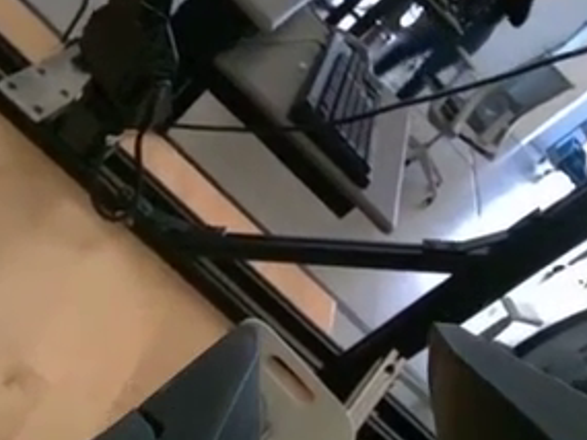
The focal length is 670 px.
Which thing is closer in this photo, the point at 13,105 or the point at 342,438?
the point at 342,438

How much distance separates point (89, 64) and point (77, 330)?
9.66 inches

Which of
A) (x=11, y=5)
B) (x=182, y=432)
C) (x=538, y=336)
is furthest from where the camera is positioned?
(x=538, y=336)

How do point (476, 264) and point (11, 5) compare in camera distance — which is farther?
point (11, 5)

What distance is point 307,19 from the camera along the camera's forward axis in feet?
4.423

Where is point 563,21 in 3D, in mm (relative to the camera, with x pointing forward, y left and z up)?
(4947, -1981, 1462)

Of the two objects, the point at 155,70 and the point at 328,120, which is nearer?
the point at 155,70

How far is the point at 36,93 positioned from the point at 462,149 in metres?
4.217

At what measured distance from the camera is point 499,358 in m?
0.090

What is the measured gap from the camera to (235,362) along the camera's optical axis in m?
0.088

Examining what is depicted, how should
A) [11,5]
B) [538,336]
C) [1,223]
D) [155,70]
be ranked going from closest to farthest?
[1,223] → [155,70] → [11,5] → [538,336]

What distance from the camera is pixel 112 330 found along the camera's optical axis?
55.6 centimetres

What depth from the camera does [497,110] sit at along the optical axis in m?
4.652

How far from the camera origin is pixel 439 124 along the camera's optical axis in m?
4.560

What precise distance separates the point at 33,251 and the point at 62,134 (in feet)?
0.449

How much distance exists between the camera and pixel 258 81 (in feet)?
3.172

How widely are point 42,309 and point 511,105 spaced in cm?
457.0

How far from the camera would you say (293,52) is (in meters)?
1.151

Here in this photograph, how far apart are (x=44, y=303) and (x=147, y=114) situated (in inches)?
8.30

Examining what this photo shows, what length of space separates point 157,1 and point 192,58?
1.384 feet

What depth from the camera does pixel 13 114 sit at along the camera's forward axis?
0.622 m

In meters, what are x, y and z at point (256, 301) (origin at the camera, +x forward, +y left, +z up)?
(0.717, 0.041, -0.088)

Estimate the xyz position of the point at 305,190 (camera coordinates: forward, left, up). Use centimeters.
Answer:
(102.6, -1.8, 4.5)
